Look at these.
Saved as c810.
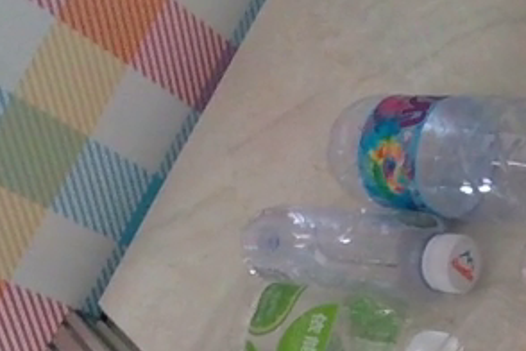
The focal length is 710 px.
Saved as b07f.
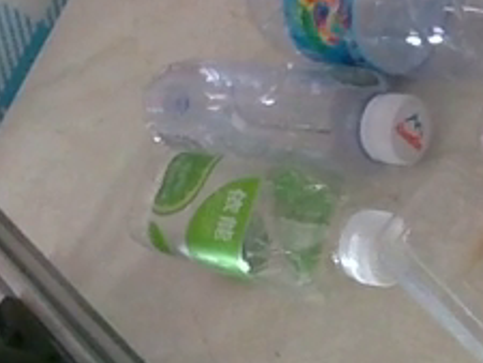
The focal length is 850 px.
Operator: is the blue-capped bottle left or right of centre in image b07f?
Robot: right
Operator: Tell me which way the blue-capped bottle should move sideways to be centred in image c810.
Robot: left
